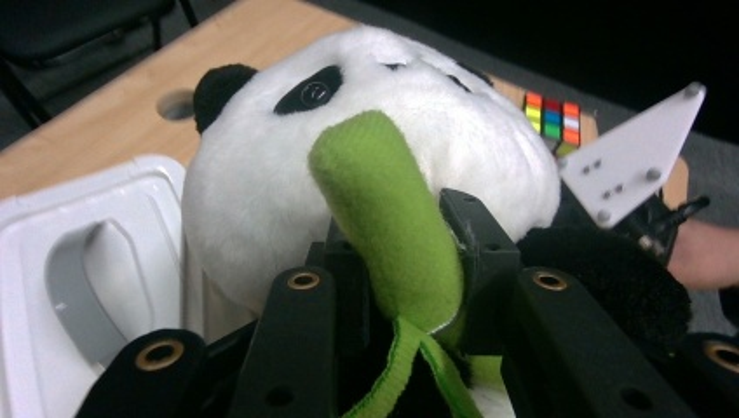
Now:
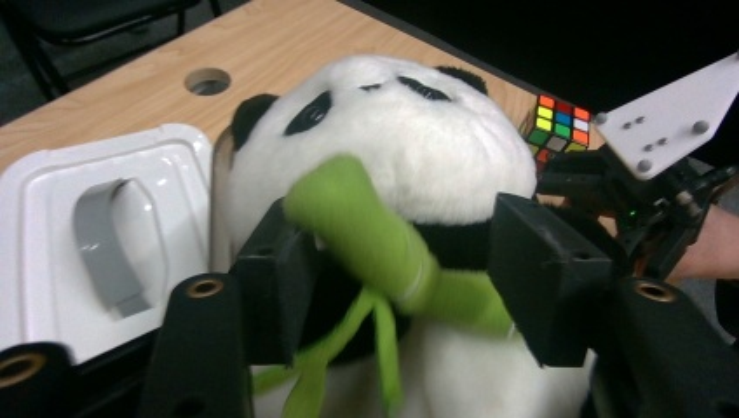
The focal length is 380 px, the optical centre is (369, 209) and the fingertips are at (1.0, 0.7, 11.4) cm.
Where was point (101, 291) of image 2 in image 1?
[82, 348]
